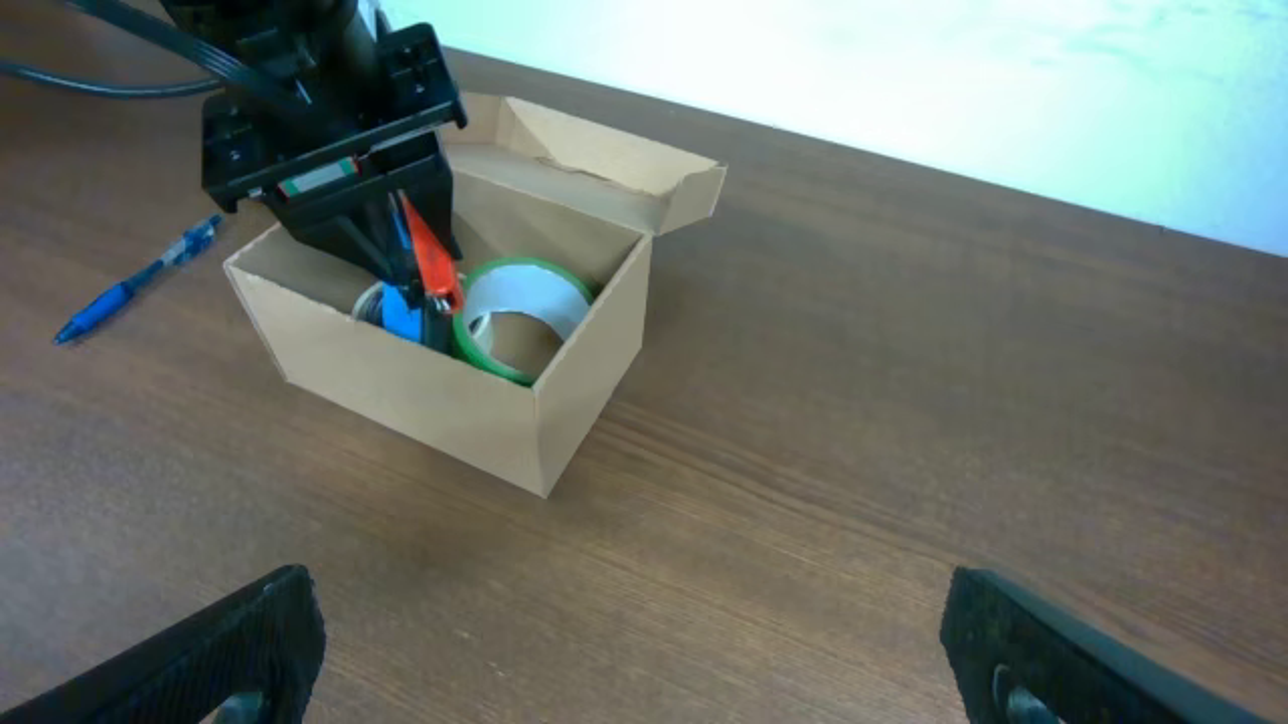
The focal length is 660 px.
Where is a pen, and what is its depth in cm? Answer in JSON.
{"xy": [190, 244], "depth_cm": 48.9}
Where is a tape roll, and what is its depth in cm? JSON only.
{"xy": [530, 288], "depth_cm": 41.8}
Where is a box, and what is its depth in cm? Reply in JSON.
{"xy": [494, 421], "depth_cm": 34.0}
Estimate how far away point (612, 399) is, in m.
0.43
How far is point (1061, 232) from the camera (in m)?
0.58
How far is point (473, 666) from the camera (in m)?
0.32
